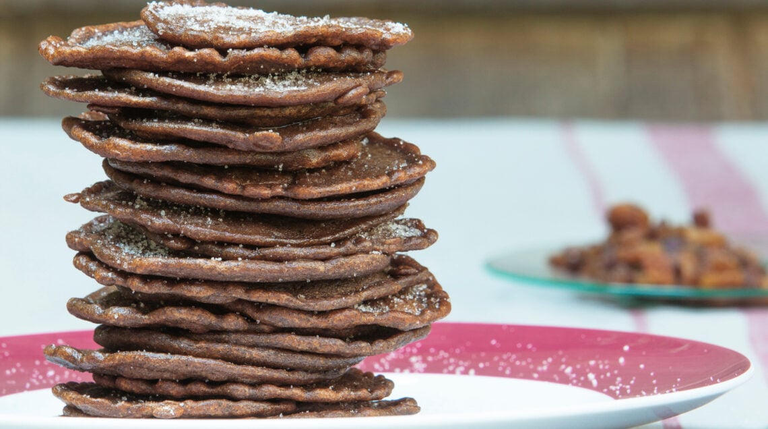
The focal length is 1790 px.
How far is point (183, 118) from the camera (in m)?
0.541
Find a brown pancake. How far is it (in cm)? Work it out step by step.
Pixel: (265, 290)
Endpoints: (75, 265), (428, 278)
Size in the image = sqrt((428 - 75)^2 + (278 - 265)^2) = 353 px
Actual size: about 10.8 cm
Distance = focal length * actual size / size in the image = 1790 * 10.8 / 353 = 54.8 cm
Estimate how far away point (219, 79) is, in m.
0.540
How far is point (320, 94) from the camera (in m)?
0.535
